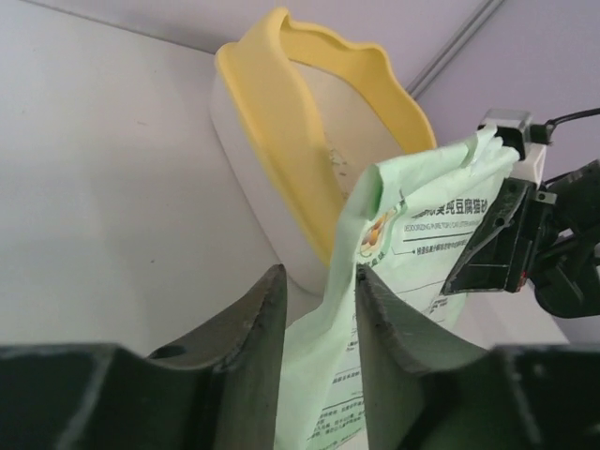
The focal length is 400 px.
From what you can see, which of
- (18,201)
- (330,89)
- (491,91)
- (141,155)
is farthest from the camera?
(491,91)

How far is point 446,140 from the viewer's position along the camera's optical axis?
0.933 m

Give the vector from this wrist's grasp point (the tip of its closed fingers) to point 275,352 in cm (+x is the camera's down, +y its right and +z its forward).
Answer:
(1.8, -1.5, -3.3)

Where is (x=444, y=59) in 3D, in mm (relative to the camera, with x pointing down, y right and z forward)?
(-384, 336, 912)

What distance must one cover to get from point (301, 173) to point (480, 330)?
38.3cm

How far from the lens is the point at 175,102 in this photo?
1.671ft

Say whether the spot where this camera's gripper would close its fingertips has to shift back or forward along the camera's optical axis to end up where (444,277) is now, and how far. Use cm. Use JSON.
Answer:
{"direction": "forward", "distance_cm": 14.3}

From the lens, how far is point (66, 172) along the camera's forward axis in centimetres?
36.8

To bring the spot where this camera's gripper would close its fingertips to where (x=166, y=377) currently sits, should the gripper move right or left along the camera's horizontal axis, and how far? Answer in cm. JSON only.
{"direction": "left", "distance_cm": 2.2}

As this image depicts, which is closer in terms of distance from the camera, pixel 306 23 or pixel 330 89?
pixel 306 23

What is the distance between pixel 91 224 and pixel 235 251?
13.3cm

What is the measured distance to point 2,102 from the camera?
37.8 cm

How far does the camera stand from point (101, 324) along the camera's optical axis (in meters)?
0.307

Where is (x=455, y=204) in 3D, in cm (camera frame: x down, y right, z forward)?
(-1.4, 10.6, 26.9)

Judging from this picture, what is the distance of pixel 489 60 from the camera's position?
2.785ft

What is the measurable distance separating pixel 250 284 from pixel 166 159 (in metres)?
0.165

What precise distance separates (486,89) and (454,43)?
0.131 m

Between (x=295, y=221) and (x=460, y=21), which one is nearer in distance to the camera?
(x=295, y=221)

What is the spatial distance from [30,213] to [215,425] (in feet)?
1.113

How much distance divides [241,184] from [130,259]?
161 mm

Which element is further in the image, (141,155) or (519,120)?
(141,155)

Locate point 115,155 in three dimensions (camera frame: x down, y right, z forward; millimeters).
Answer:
(-69, -182, 409)

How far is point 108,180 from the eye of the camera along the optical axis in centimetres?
38.8

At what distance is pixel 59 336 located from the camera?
0.288 metres

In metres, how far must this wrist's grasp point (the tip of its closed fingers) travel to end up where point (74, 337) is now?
0.229

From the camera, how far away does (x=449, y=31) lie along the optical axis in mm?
865

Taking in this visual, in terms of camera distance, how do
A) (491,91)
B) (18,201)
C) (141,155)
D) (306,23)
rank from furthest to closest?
(491,91) > (306,23) > (141,155) > (18,201)
